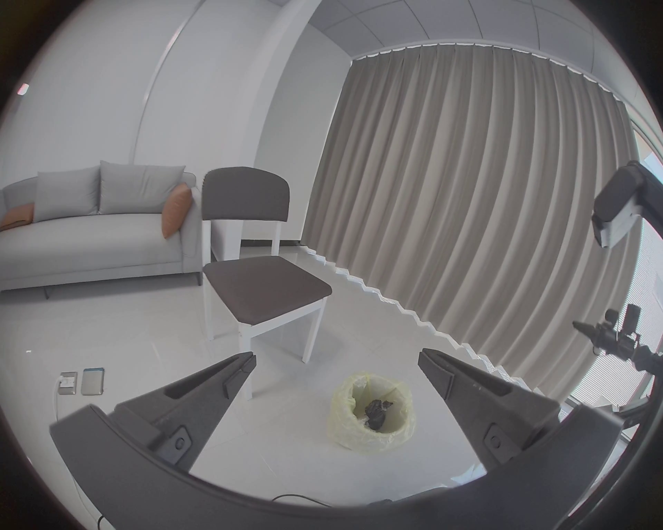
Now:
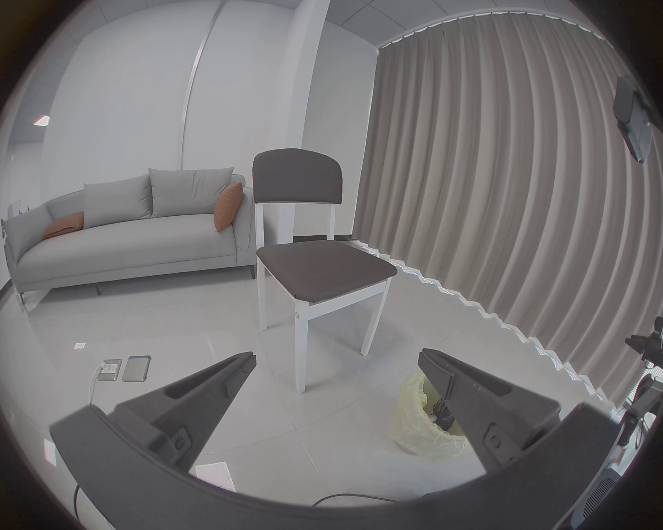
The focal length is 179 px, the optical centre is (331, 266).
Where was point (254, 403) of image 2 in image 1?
hidden
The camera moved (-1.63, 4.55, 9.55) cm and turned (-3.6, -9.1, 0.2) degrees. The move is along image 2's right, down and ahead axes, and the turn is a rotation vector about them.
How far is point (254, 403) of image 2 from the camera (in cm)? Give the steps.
Match in image 1: hidden, so can't triangulate
Estimated depth ≈ 49.4 cm
